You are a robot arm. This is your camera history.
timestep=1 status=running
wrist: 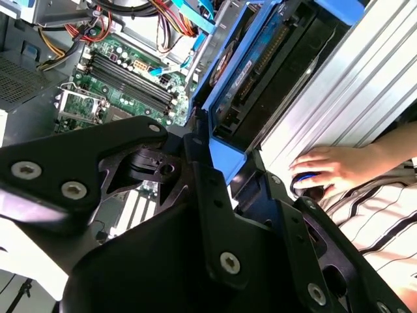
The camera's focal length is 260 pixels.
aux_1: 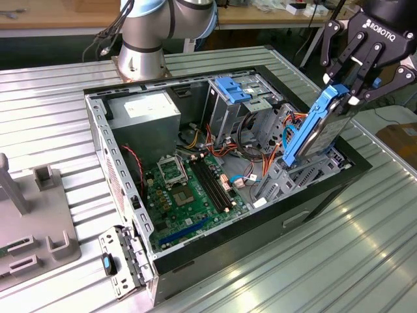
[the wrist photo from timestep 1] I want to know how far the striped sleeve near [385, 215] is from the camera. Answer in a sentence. It's 22.5 inches away.
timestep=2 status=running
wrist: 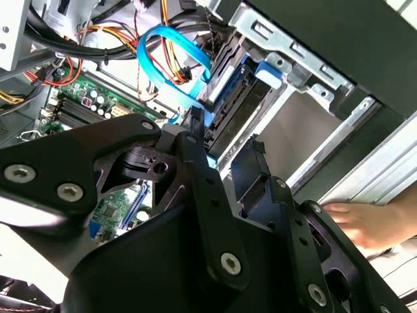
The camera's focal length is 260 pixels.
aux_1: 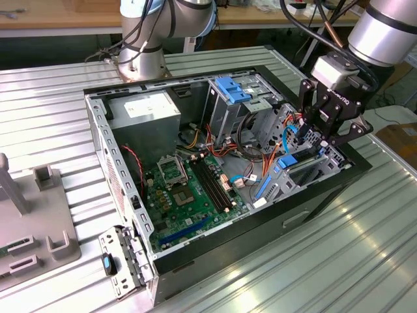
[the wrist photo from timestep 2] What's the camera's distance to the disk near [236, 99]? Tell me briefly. Around 6.8 inches.
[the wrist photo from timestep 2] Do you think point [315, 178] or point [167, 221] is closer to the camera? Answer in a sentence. Point [167, 221] is closer to the camera.
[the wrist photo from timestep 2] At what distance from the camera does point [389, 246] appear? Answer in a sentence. Point [389, 246] sits about 15.6 inches away.
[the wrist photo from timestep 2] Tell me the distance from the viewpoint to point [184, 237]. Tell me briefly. 2.9 inches.
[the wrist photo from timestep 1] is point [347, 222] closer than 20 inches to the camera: No.
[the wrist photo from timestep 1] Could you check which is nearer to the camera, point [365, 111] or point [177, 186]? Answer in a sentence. Pretty sure it's point [177, 186].
